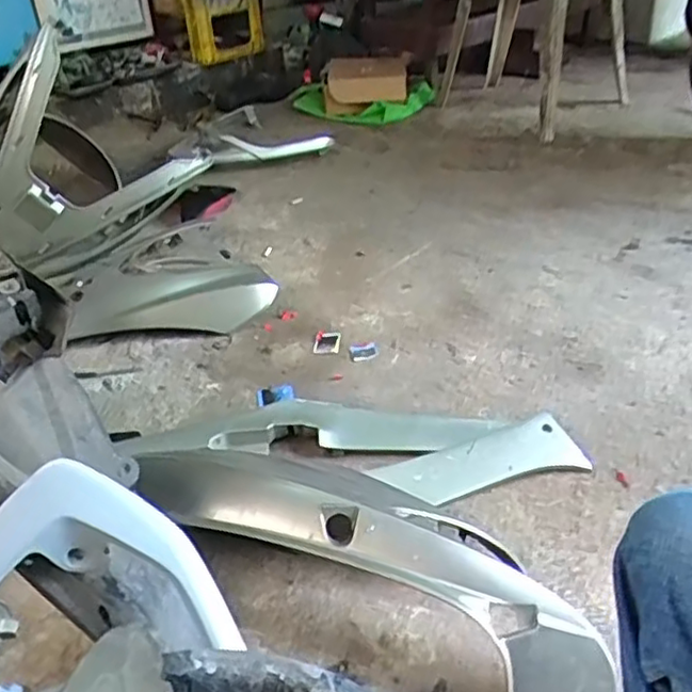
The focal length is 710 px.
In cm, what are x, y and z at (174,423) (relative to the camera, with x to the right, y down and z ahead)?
(-27.9, 12.7, 115.7)

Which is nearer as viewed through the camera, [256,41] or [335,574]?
[335,574]

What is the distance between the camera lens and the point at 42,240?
1426 millimetres

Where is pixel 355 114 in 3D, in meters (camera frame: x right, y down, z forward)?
(0.029, -0.690, 2.117)

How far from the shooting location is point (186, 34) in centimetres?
231.5

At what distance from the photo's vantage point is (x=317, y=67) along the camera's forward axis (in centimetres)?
231.9

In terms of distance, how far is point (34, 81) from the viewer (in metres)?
1.285

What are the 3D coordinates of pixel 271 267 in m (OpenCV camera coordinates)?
(-0.160, -0.169, 1.524)

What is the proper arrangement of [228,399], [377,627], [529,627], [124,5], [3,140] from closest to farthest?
[529,627]
[377,627]
[228,399]
[3,140]
[124,5]

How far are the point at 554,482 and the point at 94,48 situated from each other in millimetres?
2012

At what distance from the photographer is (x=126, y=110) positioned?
219.7 cm

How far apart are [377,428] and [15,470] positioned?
53.9cm

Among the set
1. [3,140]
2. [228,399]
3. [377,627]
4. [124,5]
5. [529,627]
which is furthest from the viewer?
[124,5]

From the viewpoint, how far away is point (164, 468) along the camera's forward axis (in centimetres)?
84.2

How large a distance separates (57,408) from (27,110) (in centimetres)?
81.4

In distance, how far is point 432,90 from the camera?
222.0 centimetres

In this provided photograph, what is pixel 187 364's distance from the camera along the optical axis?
1.266 m

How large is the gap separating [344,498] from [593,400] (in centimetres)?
51.3

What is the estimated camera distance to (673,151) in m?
2.005

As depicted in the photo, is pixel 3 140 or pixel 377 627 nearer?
pixel 377 627

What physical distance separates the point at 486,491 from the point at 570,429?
18.0cm

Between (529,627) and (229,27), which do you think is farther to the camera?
(229,27)

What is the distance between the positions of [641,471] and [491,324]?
15.31 inches
